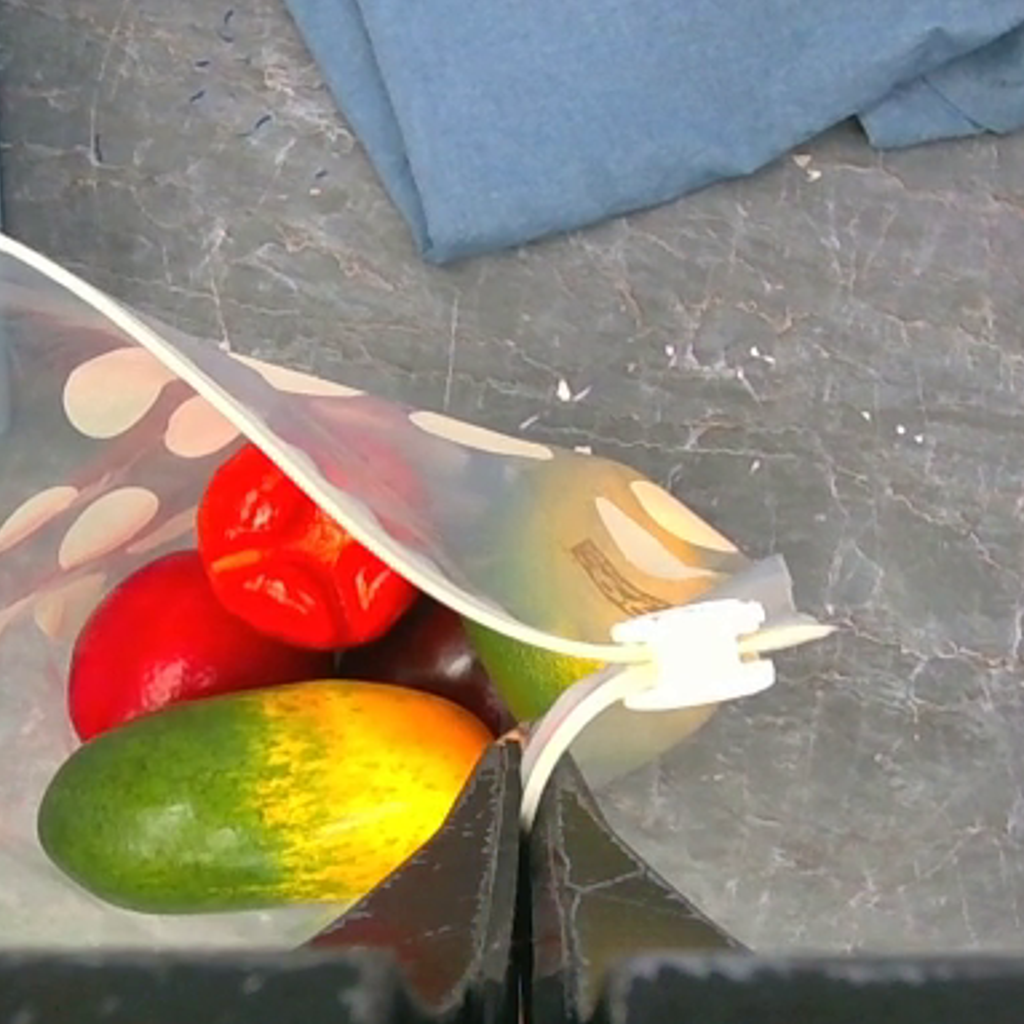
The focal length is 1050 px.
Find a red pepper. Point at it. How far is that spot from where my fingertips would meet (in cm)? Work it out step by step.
Where the fingertips would meet: at (526, 758), depth ≈ 14.9 cm
Red pepper: at (292, 576), depth ≈ 27.5 cm
Ahead = object depth − fingertip depth = 27.5 − 14.9 = 12.6 cm
Right of the fingertips ≈ -6.3 cm
Down from the fingertips ≈ -3.4 cm
Distance = √(ahead² + right² + down²) = √(12.6² + (-6.3)² + (-3.4)²) = 14.5 cm
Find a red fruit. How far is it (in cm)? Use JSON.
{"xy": [156, 648], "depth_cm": 29.3}
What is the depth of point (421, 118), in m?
0.37
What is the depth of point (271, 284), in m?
0.39
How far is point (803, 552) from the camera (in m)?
0.38
